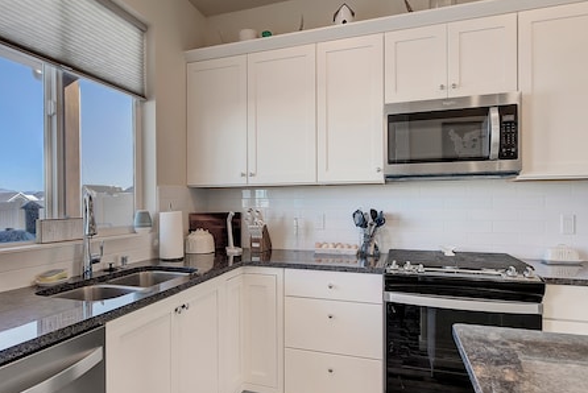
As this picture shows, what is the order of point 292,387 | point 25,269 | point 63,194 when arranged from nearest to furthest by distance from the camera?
point 25,269 < point 63,194 < point 292,387

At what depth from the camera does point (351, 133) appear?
271 cm

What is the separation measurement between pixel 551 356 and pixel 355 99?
2.02 metres

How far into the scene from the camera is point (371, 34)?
2688mm

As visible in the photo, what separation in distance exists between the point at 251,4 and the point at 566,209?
2.58m

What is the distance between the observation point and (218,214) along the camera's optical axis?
302cm

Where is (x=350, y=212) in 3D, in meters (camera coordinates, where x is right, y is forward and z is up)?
(0.39, 2.99, -0.13)

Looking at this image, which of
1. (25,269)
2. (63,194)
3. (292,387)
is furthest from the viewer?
(292,387)

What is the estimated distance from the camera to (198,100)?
302 centimetres

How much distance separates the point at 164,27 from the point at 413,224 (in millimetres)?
2159

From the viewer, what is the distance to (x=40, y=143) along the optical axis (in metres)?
1.91

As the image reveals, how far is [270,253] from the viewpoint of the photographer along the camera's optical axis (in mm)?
2884

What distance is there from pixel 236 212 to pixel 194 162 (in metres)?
0.49

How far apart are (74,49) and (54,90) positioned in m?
0.24

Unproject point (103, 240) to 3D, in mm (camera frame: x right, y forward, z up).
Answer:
(-1051, 2134, -243)

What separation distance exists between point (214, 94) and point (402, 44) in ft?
4.24

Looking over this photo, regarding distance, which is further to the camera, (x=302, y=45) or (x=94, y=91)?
(x=302, y=45)

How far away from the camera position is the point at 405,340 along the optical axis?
2182mm

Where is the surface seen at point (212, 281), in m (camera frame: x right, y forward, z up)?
(-0.44, 2.11, -0.46)

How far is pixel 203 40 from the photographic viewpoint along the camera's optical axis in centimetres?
334

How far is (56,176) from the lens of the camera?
6.48 feet

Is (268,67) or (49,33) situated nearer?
(49,33)

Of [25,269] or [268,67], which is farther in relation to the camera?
[268,67]
